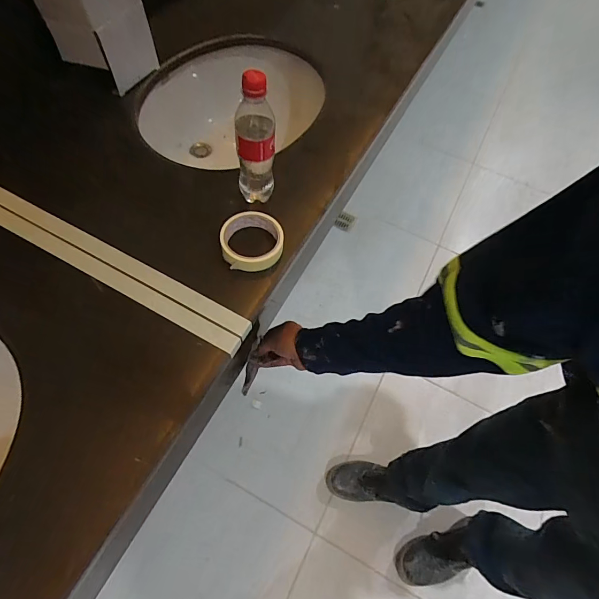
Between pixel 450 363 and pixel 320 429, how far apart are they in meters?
0.908

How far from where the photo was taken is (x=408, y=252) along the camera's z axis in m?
1.628

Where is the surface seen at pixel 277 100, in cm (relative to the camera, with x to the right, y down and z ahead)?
(-5.2, -46.7, 86.4)

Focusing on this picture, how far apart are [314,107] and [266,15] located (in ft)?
1.497

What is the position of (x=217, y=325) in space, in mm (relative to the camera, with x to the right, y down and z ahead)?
(-109, 35, 490)

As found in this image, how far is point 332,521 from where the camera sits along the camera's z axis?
1110mm

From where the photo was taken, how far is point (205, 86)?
0.877 metres

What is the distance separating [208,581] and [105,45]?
1.276 metres

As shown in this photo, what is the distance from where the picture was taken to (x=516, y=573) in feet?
2.448

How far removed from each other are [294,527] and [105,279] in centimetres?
96.0

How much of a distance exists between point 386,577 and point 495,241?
112.3 cm

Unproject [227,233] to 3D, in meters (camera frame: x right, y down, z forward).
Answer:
(-0.111, -0.102, 0.567)

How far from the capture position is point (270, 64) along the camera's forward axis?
0.845 m

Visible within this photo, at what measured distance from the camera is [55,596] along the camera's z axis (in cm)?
37.2

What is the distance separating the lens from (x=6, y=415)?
1.853 ft

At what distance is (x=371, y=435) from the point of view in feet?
3.991

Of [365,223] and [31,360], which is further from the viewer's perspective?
[365,223]

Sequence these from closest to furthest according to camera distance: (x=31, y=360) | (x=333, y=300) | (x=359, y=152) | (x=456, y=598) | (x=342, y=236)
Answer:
1. (x=31, y=360)
2. (x=359, y=152)
3. (x=456, y=598)
4. (x=333, y=300)
5. (x=342, y=236)

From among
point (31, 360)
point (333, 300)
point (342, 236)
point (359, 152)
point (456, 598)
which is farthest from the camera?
point (342, 236)

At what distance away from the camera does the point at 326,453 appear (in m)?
1.201

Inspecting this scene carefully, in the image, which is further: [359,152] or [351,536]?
[351,536]

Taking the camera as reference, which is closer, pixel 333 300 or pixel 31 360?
pixel 31 360

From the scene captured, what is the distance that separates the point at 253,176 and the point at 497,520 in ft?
3.399
